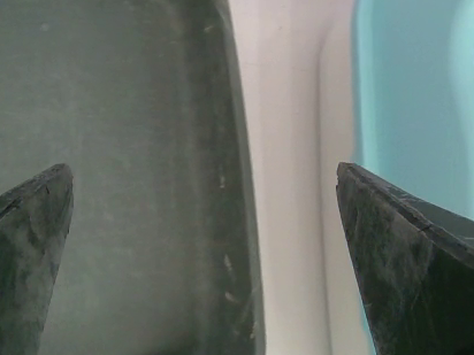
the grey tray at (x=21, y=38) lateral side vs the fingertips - left
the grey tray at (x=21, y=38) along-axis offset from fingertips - 0.175 m
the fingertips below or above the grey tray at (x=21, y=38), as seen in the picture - below
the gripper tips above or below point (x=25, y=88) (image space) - below
